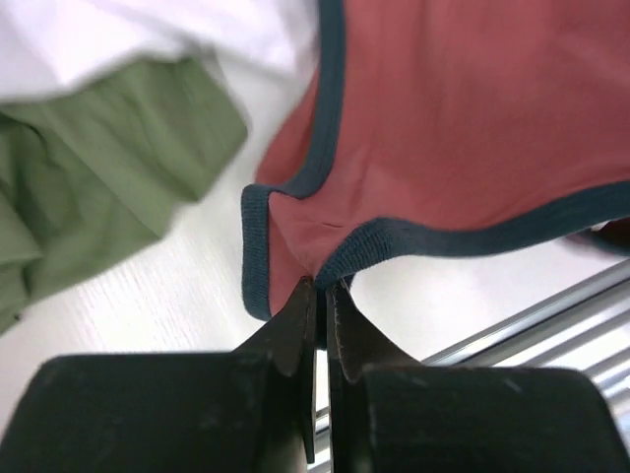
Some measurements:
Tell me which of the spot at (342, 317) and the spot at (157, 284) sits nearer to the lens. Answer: The spot at (342, 317).
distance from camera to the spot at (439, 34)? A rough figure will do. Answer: ~222 millimeters.
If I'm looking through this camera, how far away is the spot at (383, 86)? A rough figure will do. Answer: ~233 millimeters.
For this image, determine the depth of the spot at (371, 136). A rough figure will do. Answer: ~231 millimeters.
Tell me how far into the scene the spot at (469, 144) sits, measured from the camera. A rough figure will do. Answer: ~211 millimeters.
